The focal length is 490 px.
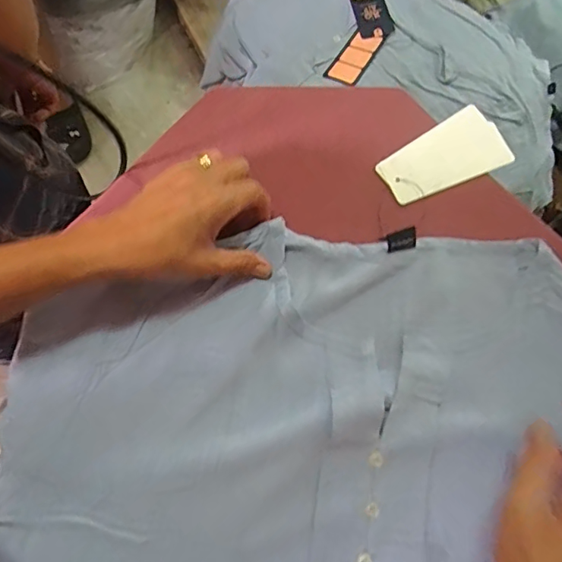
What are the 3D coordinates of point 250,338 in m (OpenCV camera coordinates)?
(-0.024, 0.045, 0.380)

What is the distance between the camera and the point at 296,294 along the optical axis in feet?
1.296

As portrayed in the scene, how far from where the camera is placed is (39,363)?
1.243 feet

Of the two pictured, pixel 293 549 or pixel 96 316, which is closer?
pixel 293 549

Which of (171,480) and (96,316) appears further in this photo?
(96,316)

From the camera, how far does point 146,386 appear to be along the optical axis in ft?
1.218

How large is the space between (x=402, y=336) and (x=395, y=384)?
40 millimetres

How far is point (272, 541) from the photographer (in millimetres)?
336

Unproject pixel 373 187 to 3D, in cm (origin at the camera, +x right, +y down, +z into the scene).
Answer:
(8.2, -8.3, 43.6)

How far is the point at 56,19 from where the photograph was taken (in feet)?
4.158

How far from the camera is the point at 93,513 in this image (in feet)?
1.124

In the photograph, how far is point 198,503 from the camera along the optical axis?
0.344 meters

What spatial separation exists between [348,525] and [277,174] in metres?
0.290

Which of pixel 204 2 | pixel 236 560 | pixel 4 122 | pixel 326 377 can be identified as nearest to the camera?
pixel 236 560

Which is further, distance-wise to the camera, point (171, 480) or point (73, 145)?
point (73, 145)

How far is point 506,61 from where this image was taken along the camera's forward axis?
64.5 cm

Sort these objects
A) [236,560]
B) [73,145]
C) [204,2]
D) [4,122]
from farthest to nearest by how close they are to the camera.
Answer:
[204,2] → [73,145] → [4,122] → [236,560]

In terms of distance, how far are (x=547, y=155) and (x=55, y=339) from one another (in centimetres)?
63.3

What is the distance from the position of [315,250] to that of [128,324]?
16.3 centimetres

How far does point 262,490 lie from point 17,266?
0.742 ft

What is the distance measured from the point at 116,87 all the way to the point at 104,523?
1.394 meters

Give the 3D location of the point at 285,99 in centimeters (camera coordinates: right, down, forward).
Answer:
(0.4, -17.0, 45.8)

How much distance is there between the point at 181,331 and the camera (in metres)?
0.387
